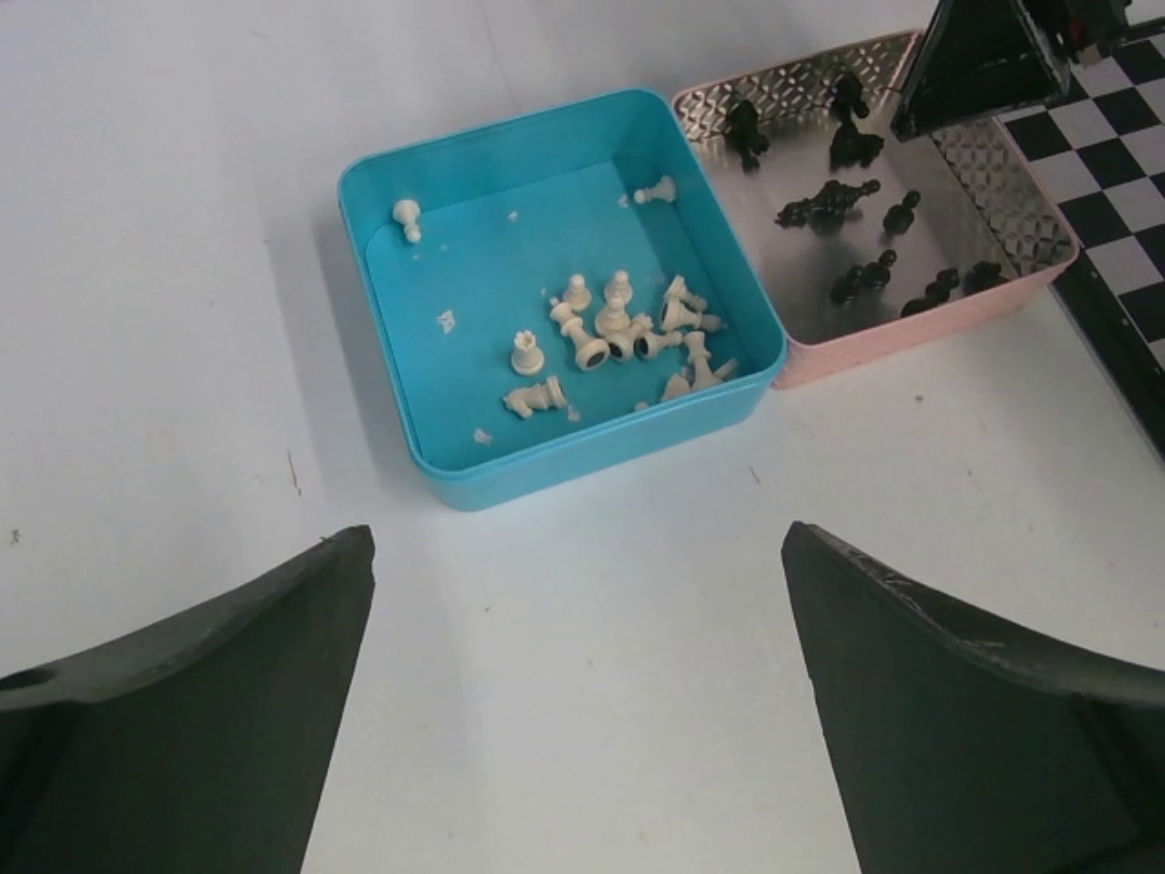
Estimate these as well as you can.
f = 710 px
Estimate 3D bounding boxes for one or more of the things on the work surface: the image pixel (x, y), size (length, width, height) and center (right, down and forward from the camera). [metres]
- blue plastic bin: [461, 244]; [0.196, 0.192, 0.055]; [-0.014, -0.077, 0.376] m

